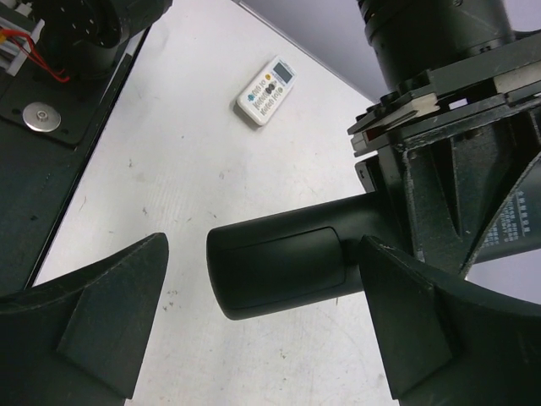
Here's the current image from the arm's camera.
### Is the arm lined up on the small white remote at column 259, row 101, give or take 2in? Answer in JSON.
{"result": false}

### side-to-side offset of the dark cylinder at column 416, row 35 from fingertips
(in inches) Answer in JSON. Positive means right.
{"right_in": 2.6}

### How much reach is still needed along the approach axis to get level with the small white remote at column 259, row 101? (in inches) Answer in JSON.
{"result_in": 12.2}

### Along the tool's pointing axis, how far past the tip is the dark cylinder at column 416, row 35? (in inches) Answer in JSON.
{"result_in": 2.6}

